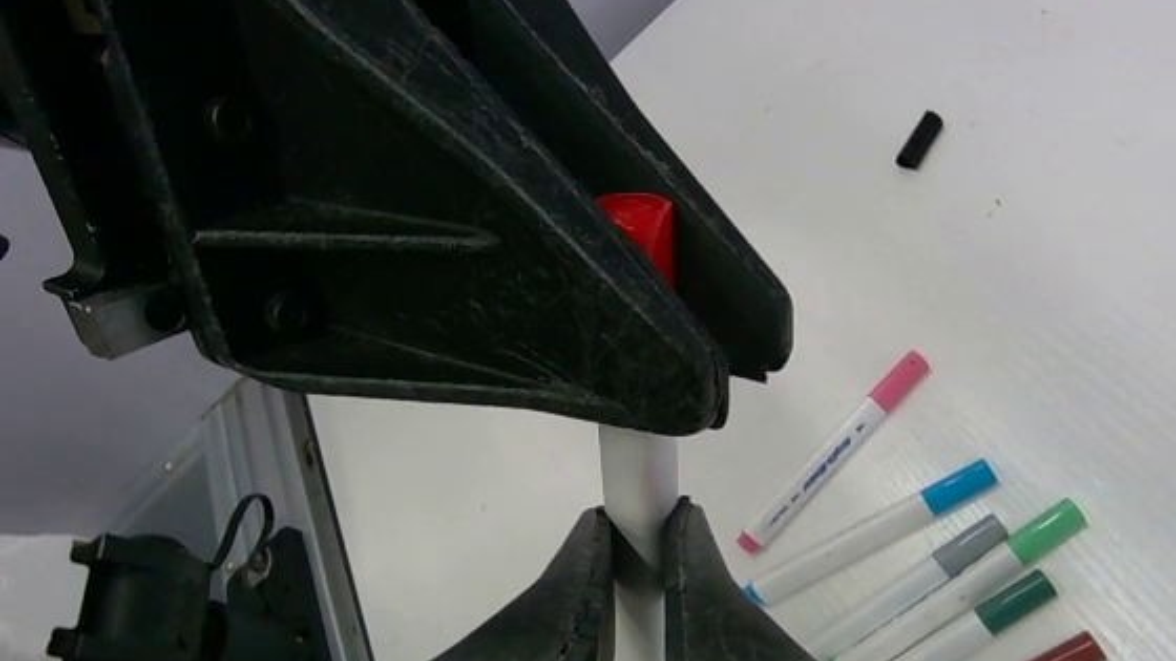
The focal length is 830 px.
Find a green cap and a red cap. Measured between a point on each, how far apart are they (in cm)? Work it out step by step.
Green cap: at (1004, 609), depth: about 32.0 cm
Red cap: at (1080, 653), depth: about 30.2 cm
Offset across the image: about 2.4 cm
Depth offset = 32.0 - 30.2 = 1.8 cm
Total distance = sqrt(offset across the image^2 + depth offset^2) = sqrt(2.4^2 + 1.8^2) = 3.0 cm
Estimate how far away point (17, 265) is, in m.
0.56
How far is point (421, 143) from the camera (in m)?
0.11
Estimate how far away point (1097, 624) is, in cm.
30.6
